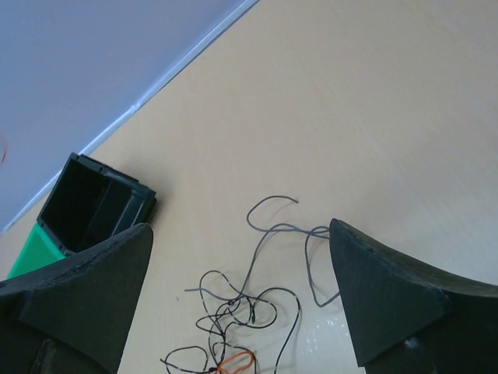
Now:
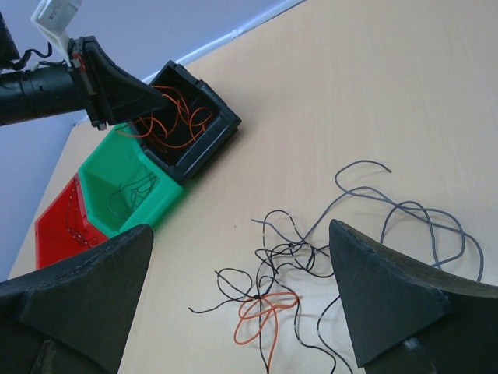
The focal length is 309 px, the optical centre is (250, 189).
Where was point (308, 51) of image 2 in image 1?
[200, 111]
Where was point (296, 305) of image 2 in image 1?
[252, 362]
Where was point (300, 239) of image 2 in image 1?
[238, 293]
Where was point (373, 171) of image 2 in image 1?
[283, 204]
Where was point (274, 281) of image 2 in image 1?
[226, 345]
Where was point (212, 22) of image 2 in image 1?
[109, 105]
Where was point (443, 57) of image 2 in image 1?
[309, 89]
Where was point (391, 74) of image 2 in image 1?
[273, 114]
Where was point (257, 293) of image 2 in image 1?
[214, 363]
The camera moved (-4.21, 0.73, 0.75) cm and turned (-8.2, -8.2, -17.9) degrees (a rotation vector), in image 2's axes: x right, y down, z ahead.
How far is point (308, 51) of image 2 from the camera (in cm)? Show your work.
In image 1: (200, 111)
Lens distortion: small
Without the rotation = (200, 111) rotated by (8.2, 8.2, 17.9) degrees = (277, 58)
Parallax in x = 277 − 308 = -31 px
Pixels from centre = 277 − 250 = 27 px
Depth = (focal length × move right − pixels from centre × move ahead) / parallax = (309 × (-4.21) − 27 × 0.75) / (-31) = (-1300.89 − 20.25) / (-31) = -1321.14 / (-31) = 42.6 cm
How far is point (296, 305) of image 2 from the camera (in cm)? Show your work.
In image 1: (252, 362)
Lens distortion: small
Without the rotation = (252, 362) rotated by (8.2, 8.2, 17.9) degrees = (251, 308)
Parallax in x = 251 − 296 = -45 px
Pixels from centre = 251 − 250 = 1 px
Depth = (focal length × move right − pixels from centre × move ahead) / parallax = (309 × (-4.21) − 1 × 0.75) / (-45) = (-1300.89 − 0.75) / (-45) = -1301.64 / (-45) = 28.9 cm
